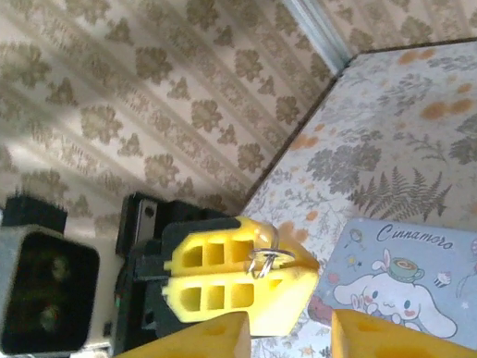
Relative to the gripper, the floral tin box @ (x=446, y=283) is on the right.
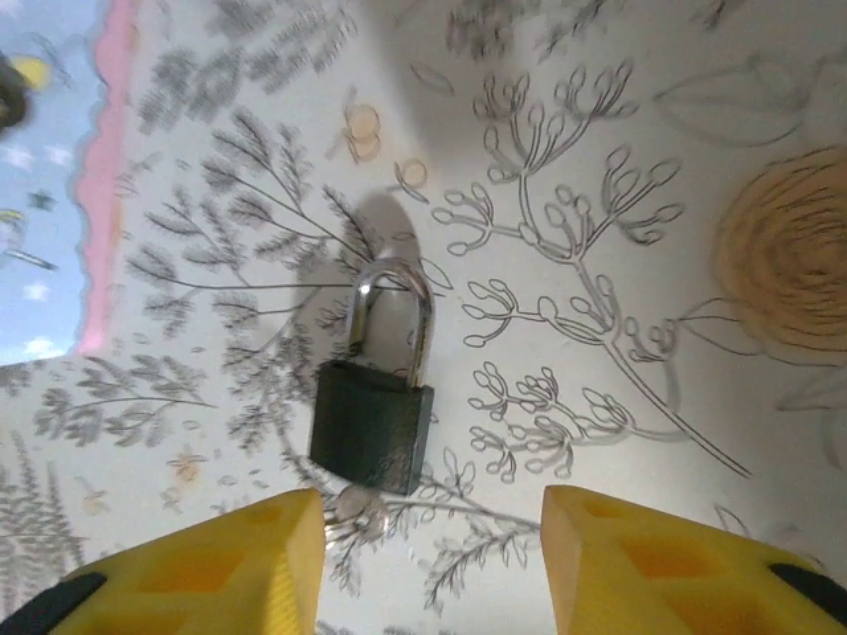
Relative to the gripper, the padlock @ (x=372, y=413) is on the left.
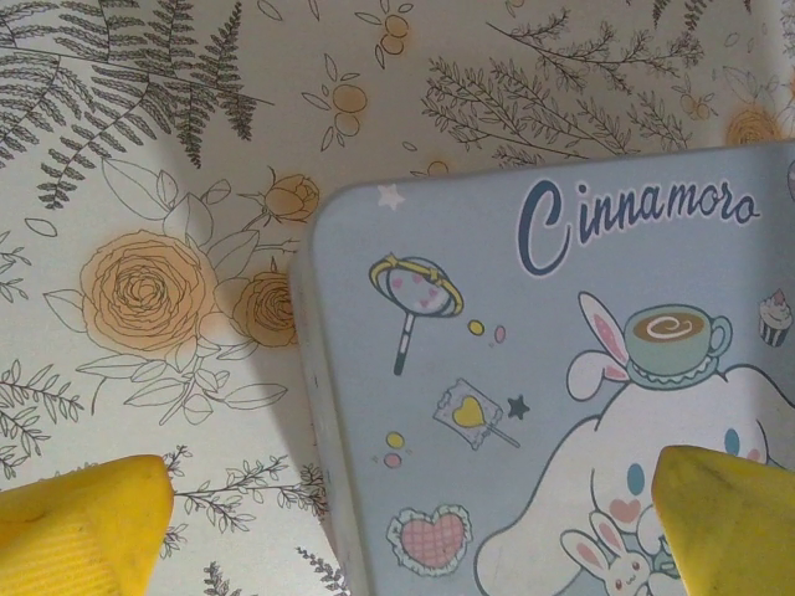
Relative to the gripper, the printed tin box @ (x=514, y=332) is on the right.
